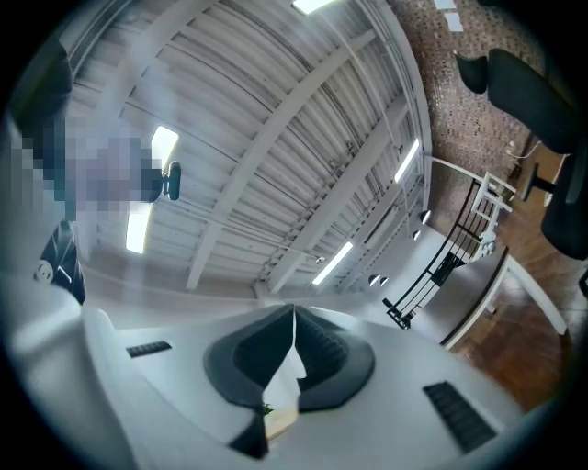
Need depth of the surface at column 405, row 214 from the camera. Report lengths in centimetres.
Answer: 443.7 cm
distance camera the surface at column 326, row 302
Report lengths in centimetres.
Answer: 417.8 cm
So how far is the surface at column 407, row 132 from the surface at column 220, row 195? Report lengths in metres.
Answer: 4.470 m
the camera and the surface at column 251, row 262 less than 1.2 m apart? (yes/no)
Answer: no
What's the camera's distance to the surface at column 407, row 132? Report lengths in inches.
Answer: 97.7 in
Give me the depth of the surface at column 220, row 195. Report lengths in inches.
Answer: 65.5 in
